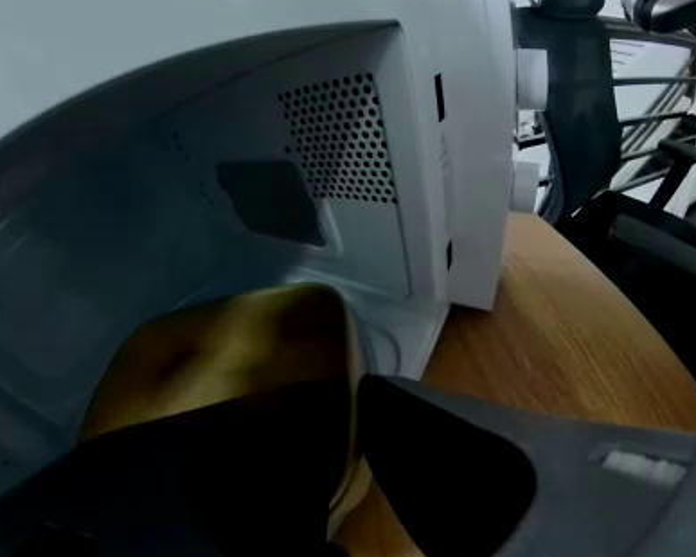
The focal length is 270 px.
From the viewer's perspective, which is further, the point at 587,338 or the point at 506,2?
the point at 587,338

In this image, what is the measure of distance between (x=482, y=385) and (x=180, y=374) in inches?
8.60

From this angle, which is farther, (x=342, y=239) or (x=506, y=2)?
(x=342, y=239)

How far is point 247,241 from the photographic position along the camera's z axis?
251mm

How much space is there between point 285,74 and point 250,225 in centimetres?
14.4

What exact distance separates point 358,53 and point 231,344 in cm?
17.6

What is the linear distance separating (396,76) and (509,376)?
0.214 meters

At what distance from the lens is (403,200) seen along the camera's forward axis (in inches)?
4.90

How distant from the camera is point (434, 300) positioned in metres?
0.174

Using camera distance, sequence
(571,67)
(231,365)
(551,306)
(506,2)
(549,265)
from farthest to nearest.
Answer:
(571,67) > (549,265) > (551,306) > (231,365) > (506,2)

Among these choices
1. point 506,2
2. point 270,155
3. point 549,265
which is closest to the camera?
point 506,2

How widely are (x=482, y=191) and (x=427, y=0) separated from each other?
4.11 inches

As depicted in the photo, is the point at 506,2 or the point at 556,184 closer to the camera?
the point at 506,2

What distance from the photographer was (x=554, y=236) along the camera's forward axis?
0.266 meters

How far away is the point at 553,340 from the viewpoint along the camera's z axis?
19.4 centimetres

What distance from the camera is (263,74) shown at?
10.7 cm

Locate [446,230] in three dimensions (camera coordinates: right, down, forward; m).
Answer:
(0.061, -0.029, 0.159)

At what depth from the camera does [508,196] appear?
0.459ft

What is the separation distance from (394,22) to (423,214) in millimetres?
84

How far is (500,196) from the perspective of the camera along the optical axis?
0.142m

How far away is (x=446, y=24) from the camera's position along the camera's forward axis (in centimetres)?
8.3

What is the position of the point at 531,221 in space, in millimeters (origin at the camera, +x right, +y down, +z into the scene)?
(229, -65, 292)

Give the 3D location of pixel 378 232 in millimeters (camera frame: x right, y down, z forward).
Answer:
(17, -26, 152)
